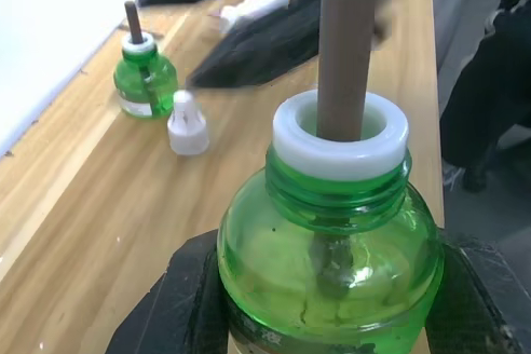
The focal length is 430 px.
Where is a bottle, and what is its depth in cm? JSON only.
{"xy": [329, 248], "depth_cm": 6.8}
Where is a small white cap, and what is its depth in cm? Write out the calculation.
Location: (188, 135)
Opposite edges: (181, 90), (191, 154)
Apparent size = sqrt((191 - 181)^2 + (154 - 90)^2) = 65 px
Real size ≈ 4.4 cm
Depth = focal length * real size / apparent size = 430 * 4.4 / 65 = 29.1 cm
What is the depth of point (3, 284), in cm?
22.7
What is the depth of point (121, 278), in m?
0.232
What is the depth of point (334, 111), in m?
0.066
